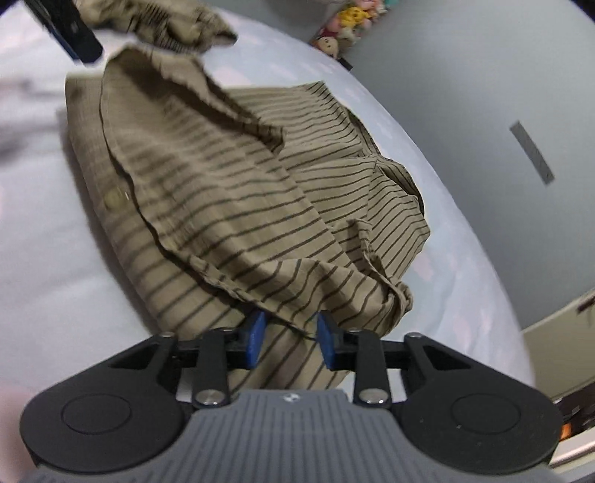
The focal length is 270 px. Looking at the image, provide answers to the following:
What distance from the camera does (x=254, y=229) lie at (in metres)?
0.176

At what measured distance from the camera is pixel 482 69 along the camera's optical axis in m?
1.057

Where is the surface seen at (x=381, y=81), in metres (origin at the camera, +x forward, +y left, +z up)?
(1.468, -0.569, 1.059)

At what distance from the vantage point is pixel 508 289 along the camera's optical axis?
3.970ft

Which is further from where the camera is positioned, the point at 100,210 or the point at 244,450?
the point at 100,210

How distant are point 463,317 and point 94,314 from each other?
47.1 cm

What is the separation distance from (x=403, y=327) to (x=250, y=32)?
70.7 cm

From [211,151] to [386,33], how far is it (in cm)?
186.1

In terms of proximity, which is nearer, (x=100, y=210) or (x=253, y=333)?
(x=253, y=333)

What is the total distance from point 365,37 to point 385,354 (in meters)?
2.014

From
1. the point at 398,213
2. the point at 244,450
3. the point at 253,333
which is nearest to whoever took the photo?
the point at 244,450

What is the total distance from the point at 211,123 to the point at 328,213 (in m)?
0.130

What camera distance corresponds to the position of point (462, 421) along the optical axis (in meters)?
0.042

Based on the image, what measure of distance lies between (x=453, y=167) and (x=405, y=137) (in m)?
0.772

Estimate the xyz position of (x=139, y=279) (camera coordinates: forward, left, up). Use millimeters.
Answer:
(137, 85, -18)

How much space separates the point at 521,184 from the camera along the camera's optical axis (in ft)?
3.612

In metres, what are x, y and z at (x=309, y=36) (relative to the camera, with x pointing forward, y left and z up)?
(1.485, -0.120, 1.442)

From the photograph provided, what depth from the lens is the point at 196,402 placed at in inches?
2.07

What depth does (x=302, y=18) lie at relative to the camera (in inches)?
51.49

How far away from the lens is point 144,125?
18.2 cm

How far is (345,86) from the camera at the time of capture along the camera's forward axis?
0.711 metres

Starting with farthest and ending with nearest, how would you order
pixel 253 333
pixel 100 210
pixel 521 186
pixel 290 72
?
pixel 521 186 > pixel 290 72 > pixel 100 210 > pixel 253 333

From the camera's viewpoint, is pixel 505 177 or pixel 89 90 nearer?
pixel 89 90
